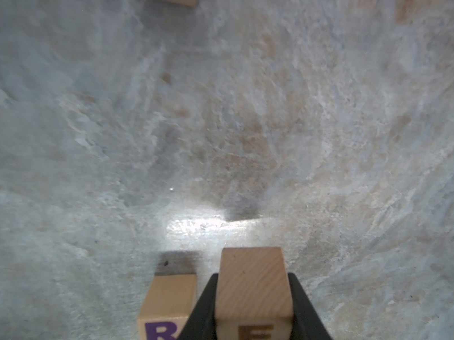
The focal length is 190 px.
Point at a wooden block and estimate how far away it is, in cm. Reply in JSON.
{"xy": [254, 306], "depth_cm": 6.9}
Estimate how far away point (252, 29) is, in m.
0.098
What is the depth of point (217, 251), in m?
0.137
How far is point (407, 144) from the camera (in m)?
0.131
